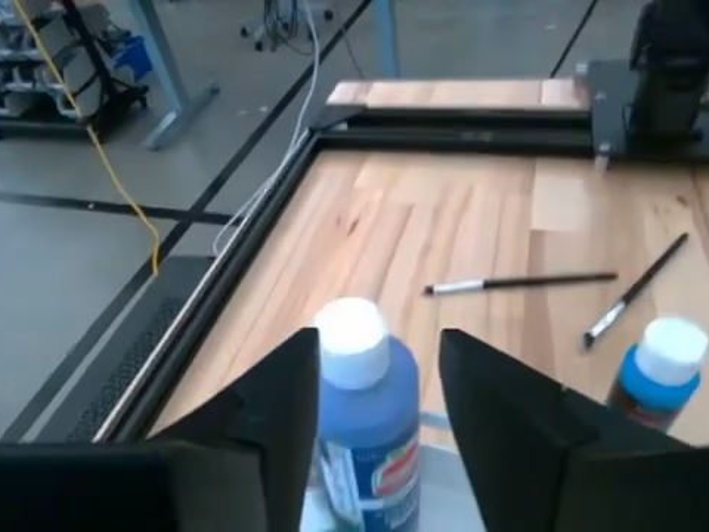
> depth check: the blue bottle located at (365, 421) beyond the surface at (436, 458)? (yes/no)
no
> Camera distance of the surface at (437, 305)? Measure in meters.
Estimated at 0.392m.
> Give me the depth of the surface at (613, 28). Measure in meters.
Roughly 2.705m.
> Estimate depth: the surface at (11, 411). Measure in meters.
Looks like 1.411m.
